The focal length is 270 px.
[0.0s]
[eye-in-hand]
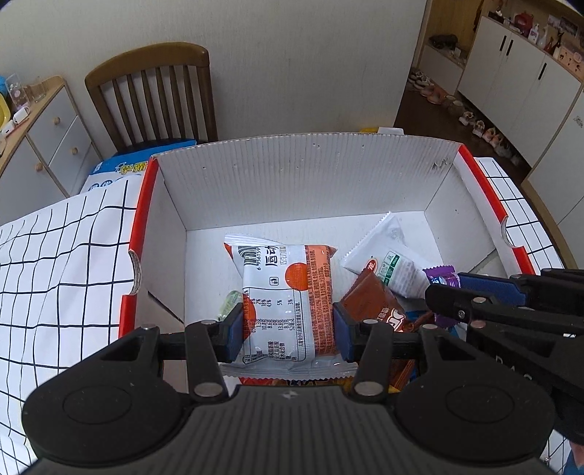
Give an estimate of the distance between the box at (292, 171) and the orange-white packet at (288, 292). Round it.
5 inches
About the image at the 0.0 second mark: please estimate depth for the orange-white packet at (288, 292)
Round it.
6 inches
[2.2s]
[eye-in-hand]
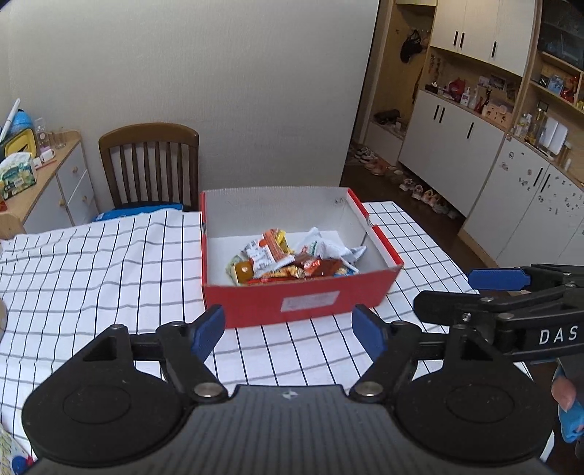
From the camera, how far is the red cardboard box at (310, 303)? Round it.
14 inches
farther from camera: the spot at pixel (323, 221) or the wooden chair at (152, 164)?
the wooden chair at (152, 164)
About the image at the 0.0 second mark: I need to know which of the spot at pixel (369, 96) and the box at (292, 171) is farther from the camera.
the spot at pixel (369, 96)
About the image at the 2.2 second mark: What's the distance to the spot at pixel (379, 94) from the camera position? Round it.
102 inches
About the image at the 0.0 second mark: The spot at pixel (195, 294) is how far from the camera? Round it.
9 inches
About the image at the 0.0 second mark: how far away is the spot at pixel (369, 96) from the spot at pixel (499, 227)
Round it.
39 inches
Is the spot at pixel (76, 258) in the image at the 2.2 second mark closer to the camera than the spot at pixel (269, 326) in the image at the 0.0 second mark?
no
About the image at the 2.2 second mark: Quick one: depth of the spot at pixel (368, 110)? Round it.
108 inches
